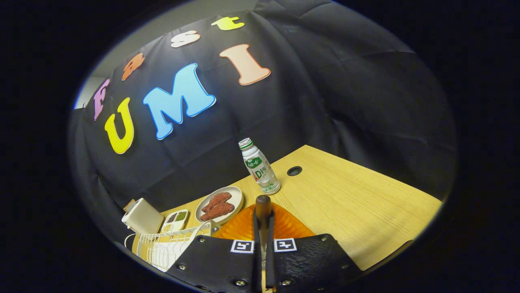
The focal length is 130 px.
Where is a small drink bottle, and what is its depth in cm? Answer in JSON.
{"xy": [260, 167], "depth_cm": 34.2}
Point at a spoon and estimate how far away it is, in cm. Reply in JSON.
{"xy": [263, 209], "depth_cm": 10.7}
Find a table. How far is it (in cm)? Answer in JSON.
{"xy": [345, 204], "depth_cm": 22.5}
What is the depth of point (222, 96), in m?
0.528
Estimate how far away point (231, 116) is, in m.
0.557
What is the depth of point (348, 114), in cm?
50.5
